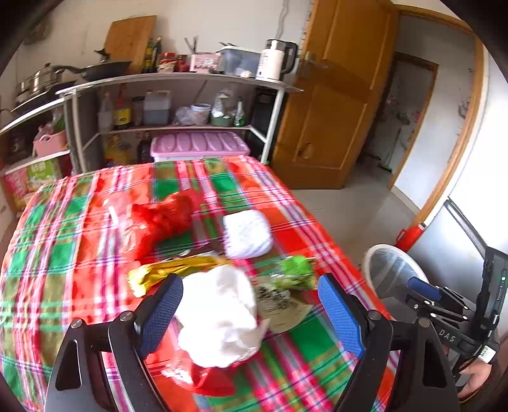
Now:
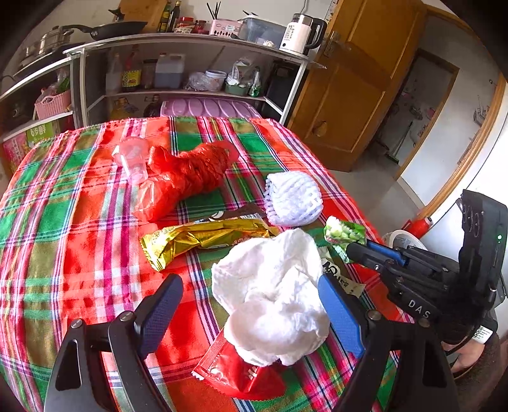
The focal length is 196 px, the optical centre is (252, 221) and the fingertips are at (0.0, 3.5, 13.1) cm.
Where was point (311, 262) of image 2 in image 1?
[242, 289]
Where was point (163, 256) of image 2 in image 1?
[143, 285]
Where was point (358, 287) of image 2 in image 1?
[306, 308]
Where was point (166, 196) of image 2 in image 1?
[144, 240]
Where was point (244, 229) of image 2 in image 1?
[198, 265]
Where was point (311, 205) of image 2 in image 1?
[259, 240]
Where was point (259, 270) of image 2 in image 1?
[199, 296]
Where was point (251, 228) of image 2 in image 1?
[203, 264]
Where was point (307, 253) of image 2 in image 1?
[237, 282]
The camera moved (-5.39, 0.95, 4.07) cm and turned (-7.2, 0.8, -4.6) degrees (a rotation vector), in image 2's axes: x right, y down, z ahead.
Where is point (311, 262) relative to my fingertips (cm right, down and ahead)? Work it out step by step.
In image 1: (242, 289)
Lens distortion: small
With the camera's turn undone = (242, 289) rotated by (7.2, -0.8, 4.6) degrees = (235, 261)
Shift in x = 235 − 311 = -76 px
Pixels from centre = 235 − 252 = -17 px
Depth = (focal length × move right − pixels from centre × move ahead) ÷ shift = (196 × (-5.39) − (-17) × 4.07) ÷ (-76) = (-1056.44 − (-69.19)) ÷ (-76) = -987.25 ÷ (-76) = 13.0 cm
Right of the camera ≈ 4.2 cm
Down from the camera ≈ 2.9 cm
From the fingertips = (right, down, depth) − fingertips = (4.2, 2.9, 13.0) − (0.0, 3.5, 13.1) = (4.2, -0.6, -0.1) cm
Between the fingers? maybe
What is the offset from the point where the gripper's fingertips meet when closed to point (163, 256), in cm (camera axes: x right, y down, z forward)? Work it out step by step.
In image 1: (143, 285)
Lens distortion: too large to triangulate
Depth ≈ 14.4 cm
Right of the camera ≈ -7.2 cm
Down from the camera ≈ 2.8 cm
From the fingertips = (right, down, depth) − fingertips = (-7.2, 2.8, 14.4) − (0.0, 3.5, 13.1) = (-7.2, -0.7, 1.3) cm
Between the fingers? no
